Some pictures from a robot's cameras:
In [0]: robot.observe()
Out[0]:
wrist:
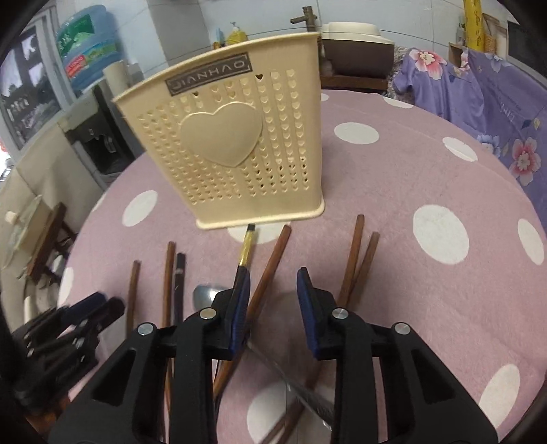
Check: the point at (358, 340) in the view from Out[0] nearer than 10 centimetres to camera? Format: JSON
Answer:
{"estimate": true}
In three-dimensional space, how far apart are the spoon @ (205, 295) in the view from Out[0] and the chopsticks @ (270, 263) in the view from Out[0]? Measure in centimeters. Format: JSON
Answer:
{"estimate_cm": 5.9}
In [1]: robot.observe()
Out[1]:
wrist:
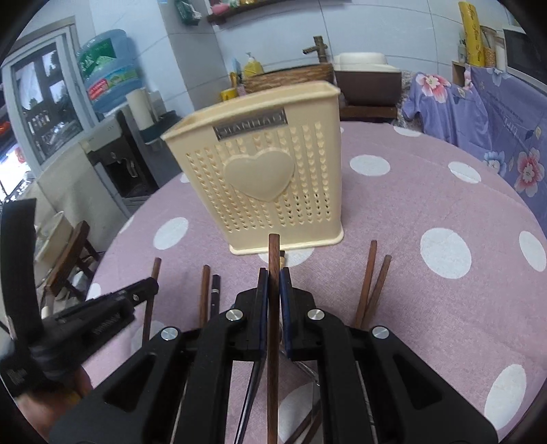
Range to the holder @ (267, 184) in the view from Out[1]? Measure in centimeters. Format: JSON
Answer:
{"estimate_cm": 17.1}
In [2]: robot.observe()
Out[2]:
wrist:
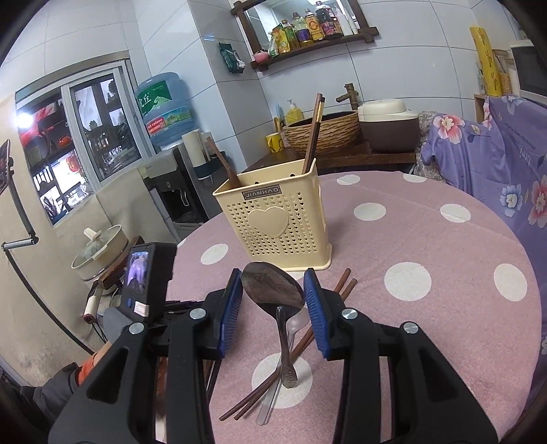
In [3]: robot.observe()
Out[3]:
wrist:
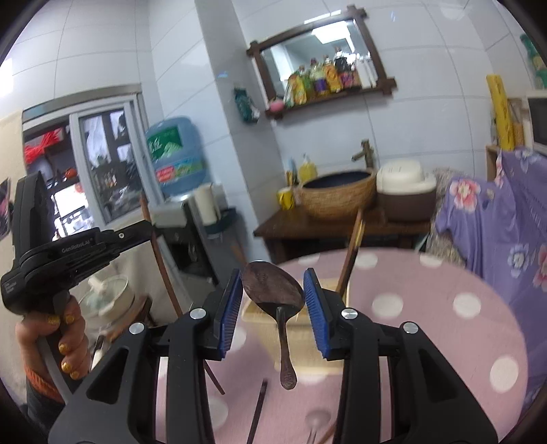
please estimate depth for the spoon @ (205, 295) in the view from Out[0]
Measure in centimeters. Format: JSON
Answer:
{"estimate_cm": 15.3}
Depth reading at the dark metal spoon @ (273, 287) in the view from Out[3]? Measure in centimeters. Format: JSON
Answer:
{"estimate_cm": 11.8}
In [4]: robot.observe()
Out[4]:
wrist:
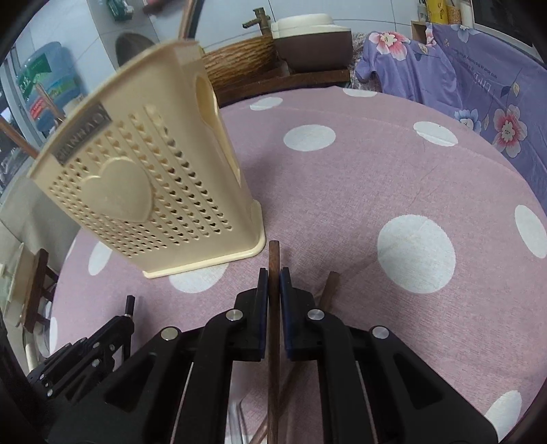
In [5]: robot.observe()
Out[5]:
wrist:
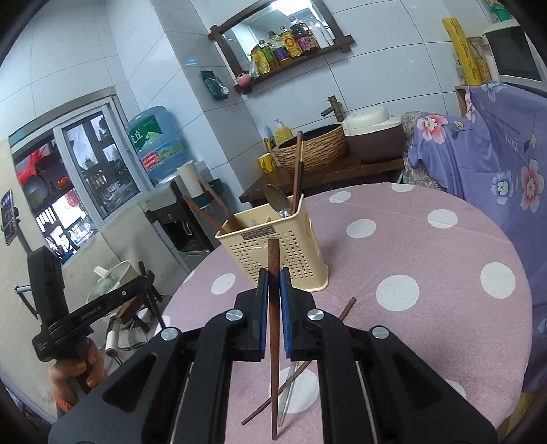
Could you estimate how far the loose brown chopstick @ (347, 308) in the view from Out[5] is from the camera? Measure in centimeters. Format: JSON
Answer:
{"estimate_cm": 27.8}
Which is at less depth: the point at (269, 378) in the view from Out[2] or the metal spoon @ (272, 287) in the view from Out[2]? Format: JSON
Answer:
{"estimate": "metal spoon @ (272, 287) in the view from Out[2]"}
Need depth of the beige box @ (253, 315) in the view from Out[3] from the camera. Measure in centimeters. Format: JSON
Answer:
{"estimate_cm": 26.1}
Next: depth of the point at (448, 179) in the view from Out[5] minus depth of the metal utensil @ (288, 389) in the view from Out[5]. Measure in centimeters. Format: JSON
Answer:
{"estimate_cm": 31.4}
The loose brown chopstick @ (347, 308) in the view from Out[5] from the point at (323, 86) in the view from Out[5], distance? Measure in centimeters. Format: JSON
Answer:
{"estimate_cm": 113.5}
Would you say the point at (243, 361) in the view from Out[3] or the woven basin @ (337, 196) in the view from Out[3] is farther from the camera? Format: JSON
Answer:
{"estimate": "woven basin @ (337, 196) in the view from Out[3]"}
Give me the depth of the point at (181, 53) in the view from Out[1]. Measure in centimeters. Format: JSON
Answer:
{"estimate_cm": 62.1}
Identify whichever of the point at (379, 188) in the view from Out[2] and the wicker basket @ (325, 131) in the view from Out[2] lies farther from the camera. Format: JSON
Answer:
{"estimate": "wicker basket @ (325, 131) in the view from Out[2]"}
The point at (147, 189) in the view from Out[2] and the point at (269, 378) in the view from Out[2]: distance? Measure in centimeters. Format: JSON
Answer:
{"estimate_cm": 118.4}
